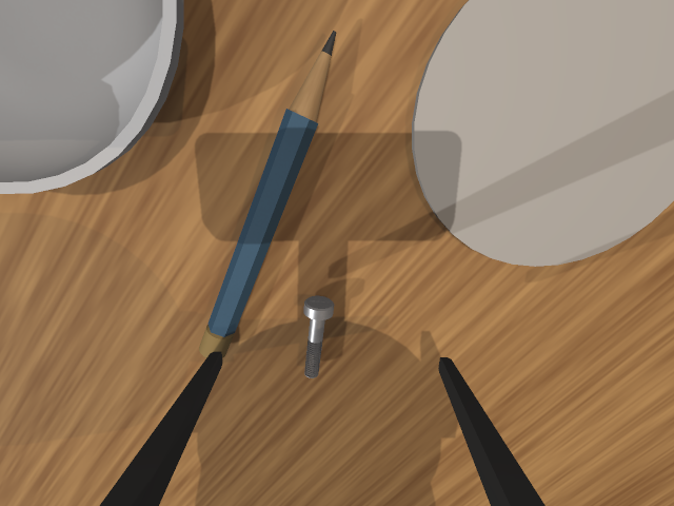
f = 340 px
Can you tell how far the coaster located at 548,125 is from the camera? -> About 4.3 inches.
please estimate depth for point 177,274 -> About 5.2 inches from the camera.
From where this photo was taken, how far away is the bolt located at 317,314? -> Estimated at 4.9 inches.
